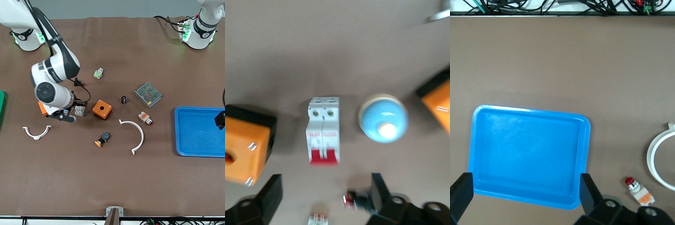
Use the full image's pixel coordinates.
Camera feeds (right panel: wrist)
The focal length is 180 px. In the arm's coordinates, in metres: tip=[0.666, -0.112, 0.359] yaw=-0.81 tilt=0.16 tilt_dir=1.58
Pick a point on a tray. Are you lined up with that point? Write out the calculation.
Tray: at (526, 150)
Going straight down, the gripper lands at: (549, 138)
Gap right in the image ≈ -0.068 m
Gap up in the image ≈ -0.035 m
Image right, in the arm's axes = (cos(yaw), sin(yaw)) = (cos(-0.81), sin(-0.81)) = (0.689, -0.724)
Image up, in the arm's axes = (-sin(yaw), cos(yaw)) = (0.724, 0.689)
Move = gap right × image right + gap up × image up = -0.068 × (0.689, -0.724) + (-0.035) × (0.724, 0.689) = (-0.072, 0.025) m
Goal = tip + move = (0.666, -0.112) + (-0.072, 0.025) = (0.594, -0.087) m
Length of the move = √((-0.072)² + 0.025²) = 0.076 m
Lined up (within 0.02 m)? 0.076 ≥ 0.02, so no
